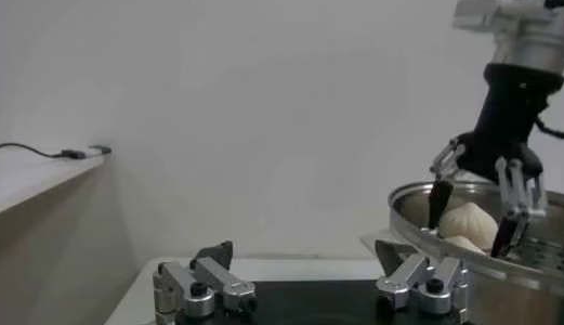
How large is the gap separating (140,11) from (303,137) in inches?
14.64

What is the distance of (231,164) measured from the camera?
700 millimetres

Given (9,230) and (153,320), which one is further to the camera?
(9,230)

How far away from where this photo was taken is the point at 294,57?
65.6cm

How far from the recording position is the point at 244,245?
2.425 ft

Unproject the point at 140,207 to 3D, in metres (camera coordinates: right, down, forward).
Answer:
(-0.285, 0.090, 0.718)

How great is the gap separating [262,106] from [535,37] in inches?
17.64

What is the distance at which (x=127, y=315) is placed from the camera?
0.537 m

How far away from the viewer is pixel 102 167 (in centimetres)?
69.8

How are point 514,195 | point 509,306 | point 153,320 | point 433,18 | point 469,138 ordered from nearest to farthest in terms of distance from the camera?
point 509,306, point 514,195, point 469,138, point 153,320, point 433,18

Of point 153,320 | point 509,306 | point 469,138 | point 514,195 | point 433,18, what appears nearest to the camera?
point 509,306

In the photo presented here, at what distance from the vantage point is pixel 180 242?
28.99 inches

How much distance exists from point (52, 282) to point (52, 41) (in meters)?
0.487

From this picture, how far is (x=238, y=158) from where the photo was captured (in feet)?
2.289

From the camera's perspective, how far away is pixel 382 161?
2.308 feet

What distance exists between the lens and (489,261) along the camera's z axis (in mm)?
292

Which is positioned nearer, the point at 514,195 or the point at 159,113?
the point at 514,195

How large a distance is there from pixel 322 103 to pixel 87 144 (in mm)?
459

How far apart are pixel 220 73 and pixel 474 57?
47.8cm

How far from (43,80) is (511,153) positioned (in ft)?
2.465

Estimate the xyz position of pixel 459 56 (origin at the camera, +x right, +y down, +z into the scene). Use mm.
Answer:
(333, -198, 658)

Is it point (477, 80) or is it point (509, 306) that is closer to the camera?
point (509, 306)

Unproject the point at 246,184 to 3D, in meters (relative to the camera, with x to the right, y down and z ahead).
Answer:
(-0.071, 0.044, 0.710)
